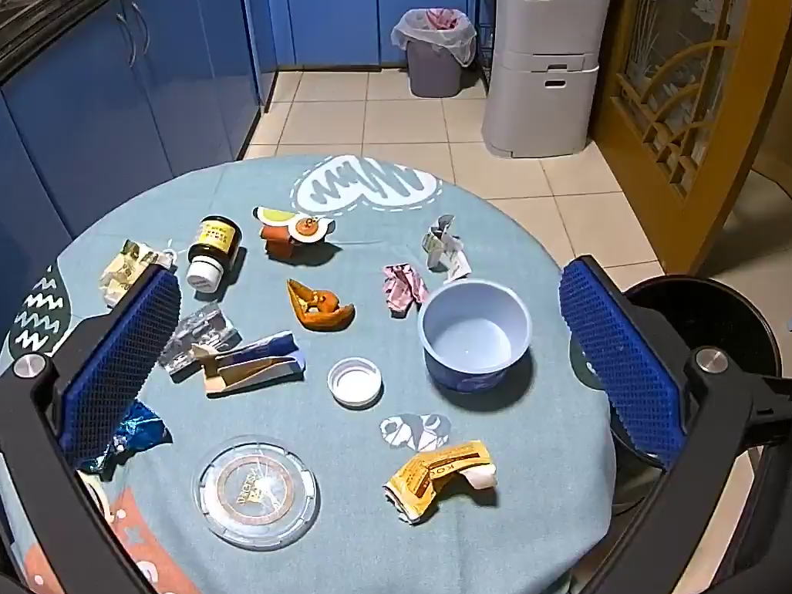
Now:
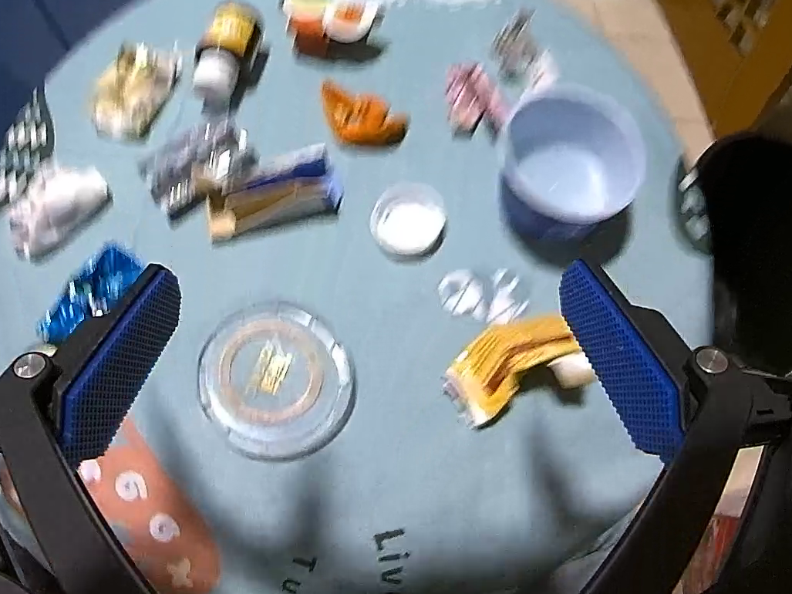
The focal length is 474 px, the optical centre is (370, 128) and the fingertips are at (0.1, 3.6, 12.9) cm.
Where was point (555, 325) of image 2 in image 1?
[466, 448]
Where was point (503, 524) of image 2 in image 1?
out of view
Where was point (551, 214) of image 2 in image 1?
[464, 371]
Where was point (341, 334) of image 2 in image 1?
[307, 462]
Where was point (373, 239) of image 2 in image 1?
[330, 394]
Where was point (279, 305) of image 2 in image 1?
[260, 444]
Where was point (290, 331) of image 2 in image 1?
[269, 461]
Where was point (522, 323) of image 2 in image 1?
[443, 449]
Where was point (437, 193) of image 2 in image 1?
[376, 362]
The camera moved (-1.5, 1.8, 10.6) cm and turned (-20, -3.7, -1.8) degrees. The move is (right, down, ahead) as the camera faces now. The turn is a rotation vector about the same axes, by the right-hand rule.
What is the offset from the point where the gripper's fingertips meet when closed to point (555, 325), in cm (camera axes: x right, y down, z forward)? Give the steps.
In image 1: (466, 448)
Lens distortion: too large to triangulate
Depth by eye ≈ 20.6 cm
Right of the camera ≈ 9.1 cm
Down from the camera ≈ 9.7 cm
Offset = (right, down, depth) − fingertips = (9.1, 9.7, 20.6) − (0.1, 3.6, 12.9) = (9.0, 6.1, 7.7) cm
Between the fingers? no
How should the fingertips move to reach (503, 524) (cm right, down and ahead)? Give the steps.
In image 1: out of view, so can't triangulate
Depth by eye ≈ 16.7 cm
Right of the camera ≈ 6.6 cm
Down from the camera ≈ 19.7 cm
Offset = (right, down, depth) − fingertips = (6.6, 19.7, 16.7) − (0.1, 3.6, 12.9) = (6.5, 16.1, 3.8) cm
Between the fingers? no
